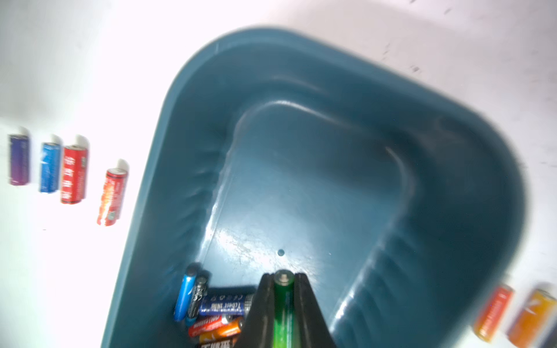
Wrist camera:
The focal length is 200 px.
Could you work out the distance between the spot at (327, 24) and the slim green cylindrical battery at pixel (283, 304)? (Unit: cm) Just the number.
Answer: 15.8
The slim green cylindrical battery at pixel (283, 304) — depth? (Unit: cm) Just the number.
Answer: 8.4
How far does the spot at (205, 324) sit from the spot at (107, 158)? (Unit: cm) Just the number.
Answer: 15.8
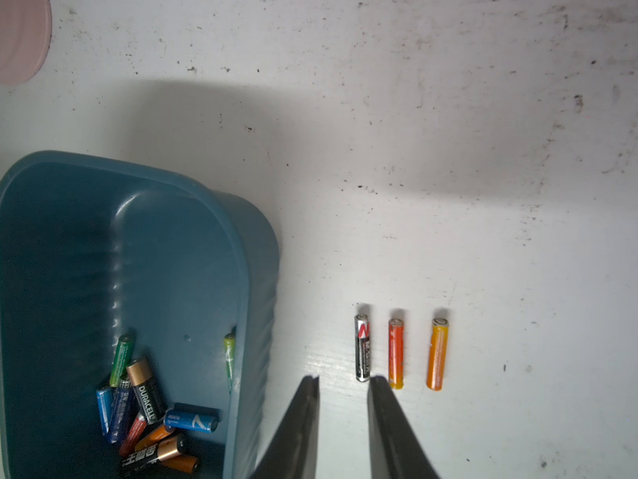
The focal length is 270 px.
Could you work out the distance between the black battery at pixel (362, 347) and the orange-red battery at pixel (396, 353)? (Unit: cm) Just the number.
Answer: 2.3
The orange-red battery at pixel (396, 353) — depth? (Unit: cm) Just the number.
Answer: 17.4
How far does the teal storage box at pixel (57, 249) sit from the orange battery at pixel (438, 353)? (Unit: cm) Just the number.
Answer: 26.4
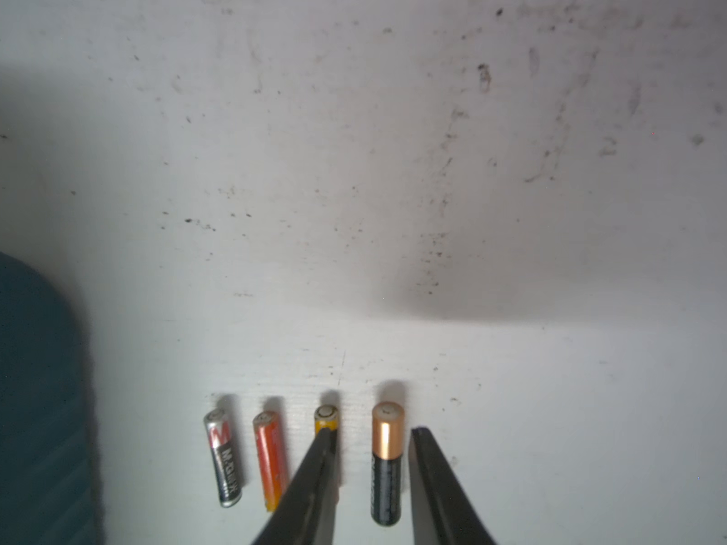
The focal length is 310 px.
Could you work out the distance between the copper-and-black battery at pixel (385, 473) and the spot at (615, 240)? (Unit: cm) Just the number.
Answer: 12.7
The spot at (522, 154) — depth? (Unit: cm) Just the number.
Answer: 11.5
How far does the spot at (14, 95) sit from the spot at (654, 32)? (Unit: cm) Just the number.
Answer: 24.5
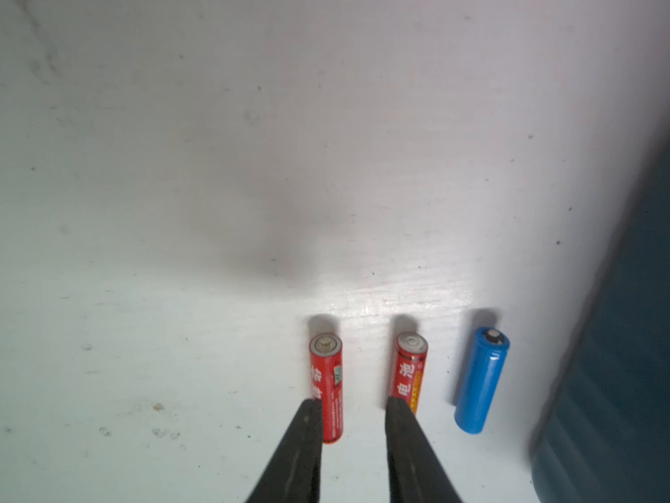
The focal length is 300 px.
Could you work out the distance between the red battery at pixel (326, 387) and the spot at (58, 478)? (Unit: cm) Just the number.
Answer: 13.9
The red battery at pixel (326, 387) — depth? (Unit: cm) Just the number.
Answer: 12.0
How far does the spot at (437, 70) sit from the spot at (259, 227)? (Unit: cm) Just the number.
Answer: 7.5
